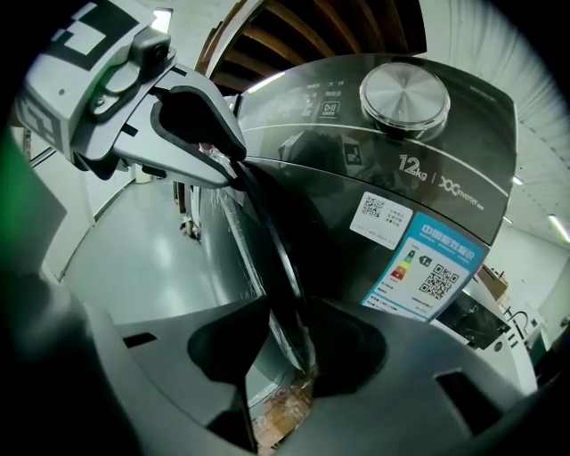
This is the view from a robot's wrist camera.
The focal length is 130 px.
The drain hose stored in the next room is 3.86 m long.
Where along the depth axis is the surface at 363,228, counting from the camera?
The camera is 10.6 centimetres from the surface at 363,228.
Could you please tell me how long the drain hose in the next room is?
The drain hose in the next room is 3.86 m long.
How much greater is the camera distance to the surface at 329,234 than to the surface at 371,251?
It's 2.4 centimetres deeper.
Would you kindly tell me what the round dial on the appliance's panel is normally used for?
It is normally turned to choose a program or setting on the machine.
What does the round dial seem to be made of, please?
It seems to be made of metal, or plastic with a metallic finish.
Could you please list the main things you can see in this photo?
Washing machine, gripper jaws, control dial, stickers, floor, ceiling lights
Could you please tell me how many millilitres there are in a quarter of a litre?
There are 250 millilitres in a quarter of a litre.
